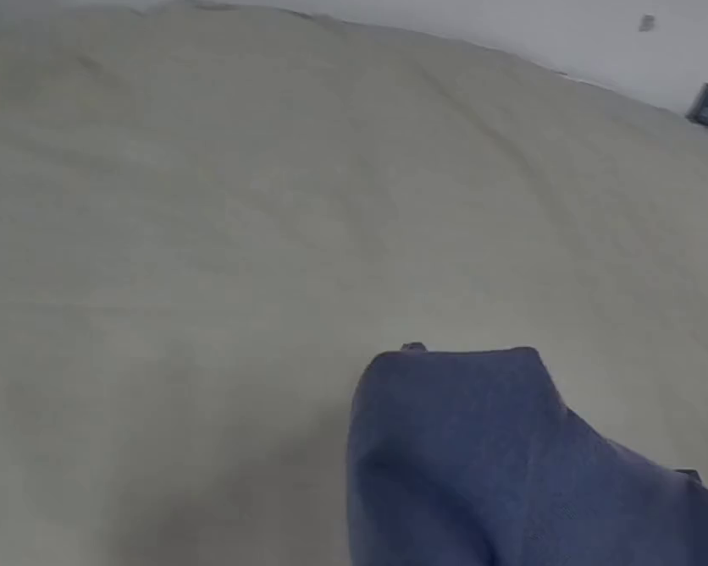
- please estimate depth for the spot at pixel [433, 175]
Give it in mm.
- 417 mm
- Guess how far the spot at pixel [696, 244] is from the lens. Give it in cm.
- 44.0 cm
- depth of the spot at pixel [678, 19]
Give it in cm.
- 83.0 cm
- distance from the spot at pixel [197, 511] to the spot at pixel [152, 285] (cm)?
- 14.4 cm
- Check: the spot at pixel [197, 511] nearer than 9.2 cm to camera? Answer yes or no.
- no
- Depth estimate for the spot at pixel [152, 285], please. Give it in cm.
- 28.2 cm
